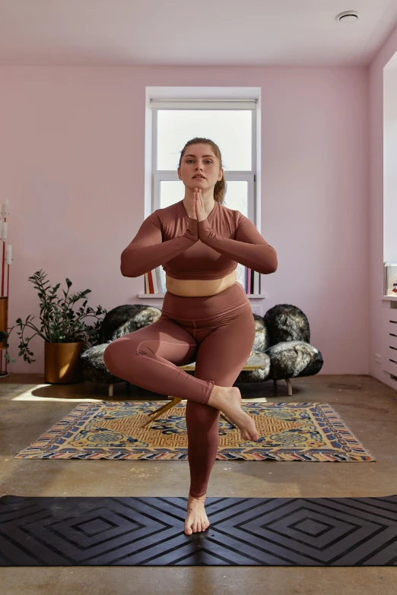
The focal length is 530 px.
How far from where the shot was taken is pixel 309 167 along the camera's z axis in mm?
5695

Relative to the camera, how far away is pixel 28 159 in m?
5.73

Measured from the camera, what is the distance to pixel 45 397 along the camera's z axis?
443 centimetres

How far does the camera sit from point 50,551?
68.7 inches

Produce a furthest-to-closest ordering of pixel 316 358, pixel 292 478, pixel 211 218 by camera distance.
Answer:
pixel 316 358 → pixel 292 478 → pixel 211 218

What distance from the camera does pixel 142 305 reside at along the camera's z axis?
5258 mm

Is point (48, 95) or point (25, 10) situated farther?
point (48, 95)

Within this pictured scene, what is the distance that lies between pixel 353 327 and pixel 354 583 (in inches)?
170

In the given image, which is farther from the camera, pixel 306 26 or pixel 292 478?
pixel 306 26

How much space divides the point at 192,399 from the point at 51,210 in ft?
14.4

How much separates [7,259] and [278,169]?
3.00m

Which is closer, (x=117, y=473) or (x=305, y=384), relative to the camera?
(x=117, y=473)

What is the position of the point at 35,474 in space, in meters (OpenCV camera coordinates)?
(-0.78, 0.85, 2.54)

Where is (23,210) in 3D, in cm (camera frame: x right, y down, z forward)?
(-189, -94, 575)

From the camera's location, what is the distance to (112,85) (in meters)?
5.72

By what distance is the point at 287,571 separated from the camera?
1635 millimetres

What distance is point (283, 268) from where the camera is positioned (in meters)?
5.68

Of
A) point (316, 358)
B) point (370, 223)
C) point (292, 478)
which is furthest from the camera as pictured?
point (370, 223)

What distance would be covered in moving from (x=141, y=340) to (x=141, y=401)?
2485 mm

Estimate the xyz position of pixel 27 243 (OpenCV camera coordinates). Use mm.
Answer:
(-1844, -583, 5738)

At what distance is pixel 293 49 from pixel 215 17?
1009 mm

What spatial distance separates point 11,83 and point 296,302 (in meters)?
3.87

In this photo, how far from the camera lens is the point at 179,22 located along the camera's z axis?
15.7ft
